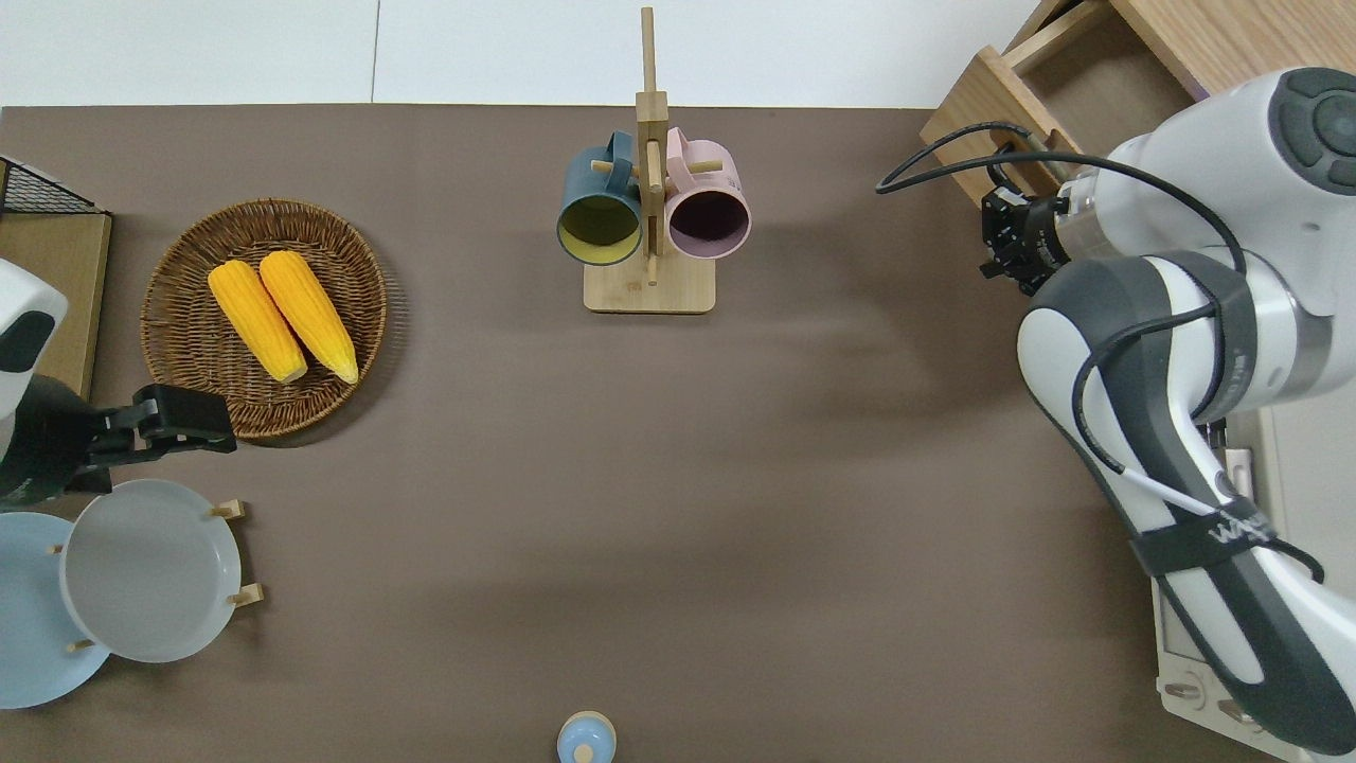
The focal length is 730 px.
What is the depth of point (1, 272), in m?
0.346
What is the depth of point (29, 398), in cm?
37.3
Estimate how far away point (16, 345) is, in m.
0.344
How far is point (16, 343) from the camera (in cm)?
34.3
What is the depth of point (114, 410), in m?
0.427
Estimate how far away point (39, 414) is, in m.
0.376
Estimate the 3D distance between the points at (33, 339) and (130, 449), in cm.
12.1
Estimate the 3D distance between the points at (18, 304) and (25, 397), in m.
0.058
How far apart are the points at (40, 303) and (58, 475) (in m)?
0.102
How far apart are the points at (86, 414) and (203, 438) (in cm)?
7.6
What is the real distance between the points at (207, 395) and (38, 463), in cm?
9.9
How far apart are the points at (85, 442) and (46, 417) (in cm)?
2.8
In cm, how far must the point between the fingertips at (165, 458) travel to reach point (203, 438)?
7.2
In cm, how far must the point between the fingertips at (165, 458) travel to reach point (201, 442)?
7.2
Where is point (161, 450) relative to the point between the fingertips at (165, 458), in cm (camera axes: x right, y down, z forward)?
4.2, -1.1, -6.4
